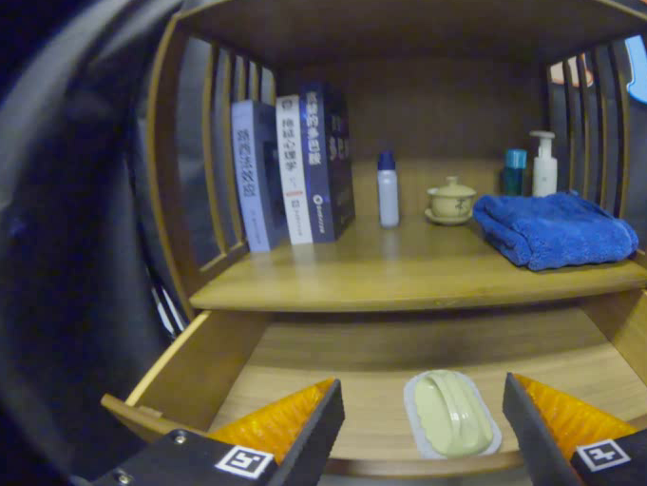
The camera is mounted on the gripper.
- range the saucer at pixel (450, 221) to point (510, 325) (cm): 21.1
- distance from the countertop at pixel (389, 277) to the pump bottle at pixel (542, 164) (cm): 37.5
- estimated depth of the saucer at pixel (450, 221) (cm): 46.0
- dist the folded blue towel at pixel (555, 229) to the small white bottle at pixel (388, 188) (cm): 27.0
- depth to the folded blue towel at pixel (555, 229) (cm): 25.7
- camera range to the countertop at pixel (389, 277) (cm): 31.5
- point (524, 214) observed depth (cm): 30.1
